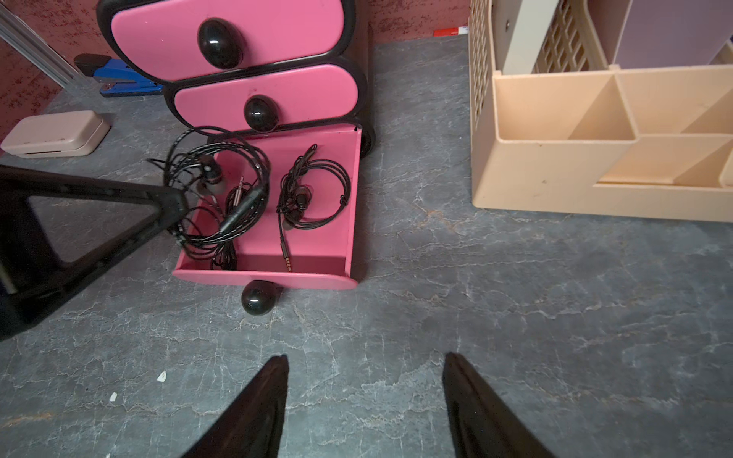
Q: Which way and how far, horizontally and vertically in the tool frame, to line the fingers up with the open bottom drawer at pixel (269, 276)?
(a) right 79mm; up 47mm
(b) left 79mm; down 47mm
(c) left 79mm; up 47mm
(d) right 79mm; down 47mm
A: b
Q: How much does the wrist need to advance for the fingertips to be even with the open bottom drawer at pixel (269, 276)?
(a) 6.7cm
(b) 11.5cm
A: b
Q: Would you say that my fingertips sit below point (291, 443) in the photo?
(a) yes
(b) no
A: b
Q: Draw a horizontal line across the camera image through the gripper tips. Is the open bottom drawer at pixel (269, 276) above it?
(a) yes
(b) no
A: a
